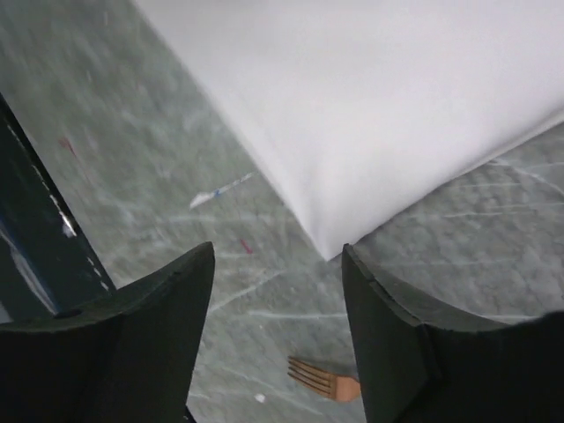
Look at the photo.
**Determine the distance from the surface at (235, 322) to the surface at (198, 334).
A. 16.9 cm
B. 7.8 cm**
A

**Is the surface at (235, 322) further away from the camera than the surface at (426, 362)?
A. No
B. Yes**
B

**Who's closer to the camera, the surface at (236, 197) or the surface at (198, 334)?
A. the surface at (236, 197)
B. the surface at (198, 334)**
B

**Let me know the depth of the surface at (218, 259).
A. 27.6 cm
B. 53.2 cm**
A

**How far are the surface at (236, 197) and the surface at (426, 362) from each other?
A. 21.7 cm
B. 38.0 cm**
A

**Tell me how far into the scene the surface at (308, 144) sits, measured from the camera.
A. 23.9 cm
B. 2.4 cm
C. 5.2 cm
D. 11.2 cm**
A

